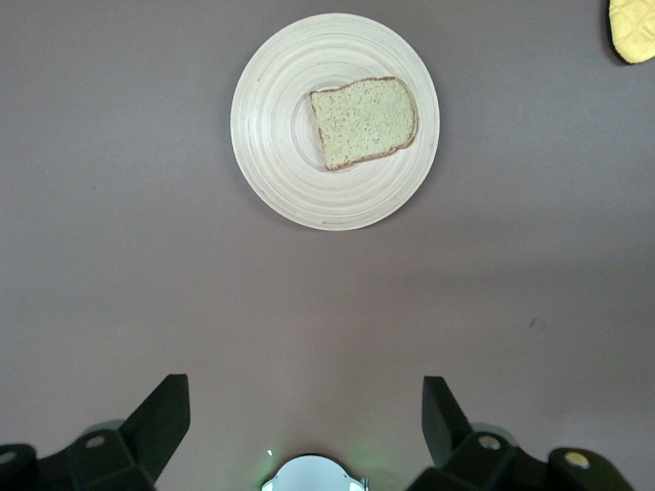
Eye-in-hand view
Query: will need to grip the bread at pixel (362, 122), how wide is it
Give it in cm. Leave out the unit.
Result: 14.7
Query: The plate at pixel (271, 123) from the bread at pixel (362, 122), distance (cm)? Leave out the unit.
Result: 13.7
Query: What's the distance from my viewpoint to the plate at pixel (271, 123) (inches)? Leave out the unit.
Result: 23.5
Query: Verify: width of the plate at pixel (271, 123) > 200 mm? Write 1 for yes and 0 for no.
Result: 1
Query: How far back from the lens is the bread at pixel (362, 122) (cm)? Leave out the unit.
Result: 57.6
